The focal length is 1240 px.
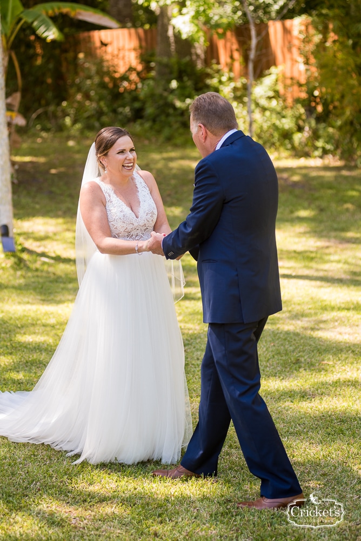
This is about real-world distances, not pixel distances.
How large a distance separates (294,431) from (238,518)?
83.8 inches

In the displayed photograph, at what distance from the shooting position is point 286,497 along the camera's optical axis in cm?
668

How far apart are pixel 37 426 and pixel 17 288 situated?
285 inches

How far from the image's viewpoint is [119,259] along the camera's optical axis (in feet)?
27.0

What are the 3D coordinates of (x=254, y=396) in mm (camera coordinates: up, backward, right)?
(-662, -6504, 390)

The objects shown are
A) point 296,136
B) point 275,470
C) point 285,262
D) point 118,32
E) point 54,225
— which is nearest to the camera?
point 275,470

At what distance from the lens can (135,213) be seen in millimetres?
8289

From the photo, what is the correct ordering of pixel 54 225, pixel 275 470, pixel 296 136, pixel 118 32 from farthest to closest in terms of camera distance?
pixel 118 32, pixel 296 136, pixel 54 225, pixel 275 470

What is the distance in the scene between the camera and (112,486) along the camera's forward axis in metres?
7.35

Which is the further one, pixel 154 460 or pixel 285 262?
pixel 285 262

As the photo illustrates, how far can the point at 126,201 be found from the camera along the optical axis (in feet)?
27.2

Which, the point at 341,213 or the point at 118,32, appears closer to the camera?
the point at 341,213

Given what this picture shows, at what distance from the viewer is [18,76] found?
23750 millimetres

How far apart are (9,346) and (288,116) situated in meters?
19.2

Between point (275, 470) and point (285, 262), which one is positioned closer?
point (275, 470)

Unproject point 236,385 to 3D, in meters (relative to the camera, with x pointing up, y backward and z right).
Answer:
(-0.61, -6.54, 0.30)

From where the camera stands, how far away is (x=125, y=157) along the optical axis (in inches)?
316

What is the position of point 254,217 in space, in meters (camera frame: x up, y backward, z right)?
(0.27, -6.36, 0.38)

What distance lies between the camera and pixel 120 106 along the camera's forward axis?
36.7 meters

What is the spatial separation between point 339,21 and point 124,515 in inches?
848

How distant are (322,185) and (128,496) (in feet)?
61.6

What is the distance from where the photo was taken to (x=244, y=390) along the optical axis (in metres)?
6.49

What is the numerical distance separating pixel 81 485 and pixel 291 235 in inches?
540
